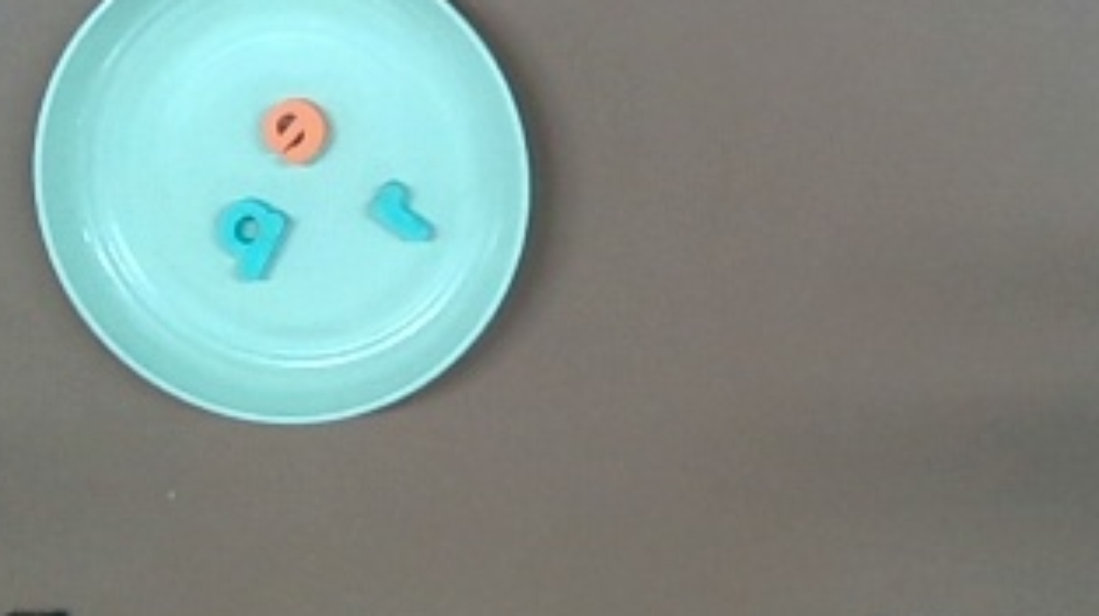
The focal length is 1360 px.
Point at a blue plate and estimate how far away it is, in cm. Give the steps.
Location: (274, 292)
Endpoints: (36, 178), (526, 178)
Size in pixels = 526 − 36 = 490 px
Physical size ≈ 19.7 cm
Depth = focal length × physical size / size in pixels = 1360 × 19.7 / 490 = 54.7 cm
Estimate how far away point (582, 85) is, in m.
0.56
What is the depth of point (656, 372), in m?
0.58
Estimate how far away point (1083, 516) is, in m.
0.58
